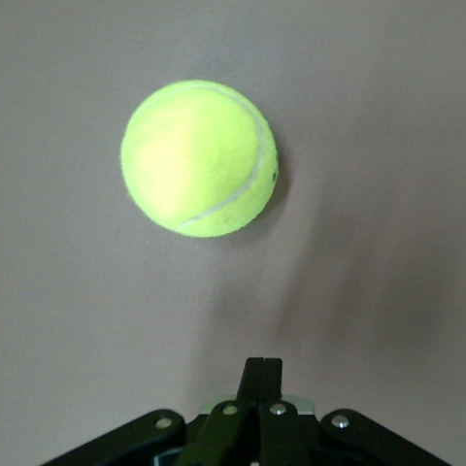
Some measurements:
The tennis ball appears at a camera distance of 5.5 inches.
To grasp the tennis ball, the gripper must open about 2.4 inches.
